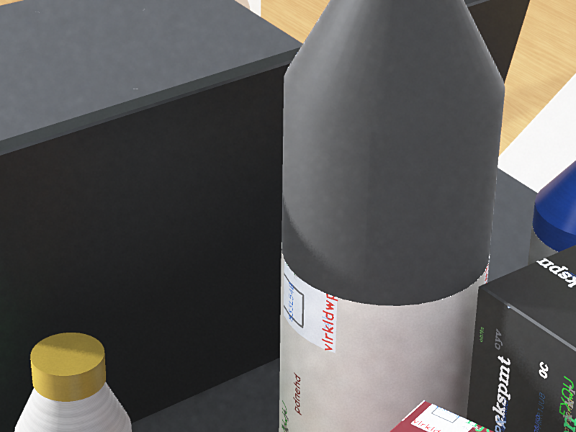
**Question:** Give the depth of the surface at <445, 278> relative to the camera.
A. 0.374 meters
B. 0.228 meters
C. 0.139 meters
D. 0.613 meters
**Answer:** D. 0.613 meters

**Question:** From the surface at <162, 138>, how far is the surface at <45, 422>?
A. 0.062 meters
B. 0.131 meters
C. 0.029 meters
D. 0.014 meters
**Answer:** B. 0.131 meters

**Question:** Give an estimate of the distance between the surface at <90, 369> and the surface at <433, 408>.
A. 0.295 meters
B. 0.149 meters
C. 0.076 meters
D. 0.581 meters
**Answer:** B. 0.149 meters

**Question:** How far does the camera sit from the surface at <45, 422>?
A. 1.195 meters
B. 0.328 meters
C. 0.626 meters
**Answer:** C. 0.626 meters

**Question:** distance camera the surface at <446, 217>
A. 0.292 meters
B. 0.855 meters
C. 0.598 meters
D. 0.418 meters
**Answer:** C. 0.598 meters

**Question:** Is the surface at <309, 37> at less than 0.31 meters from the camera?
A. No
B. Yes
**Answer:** A. No

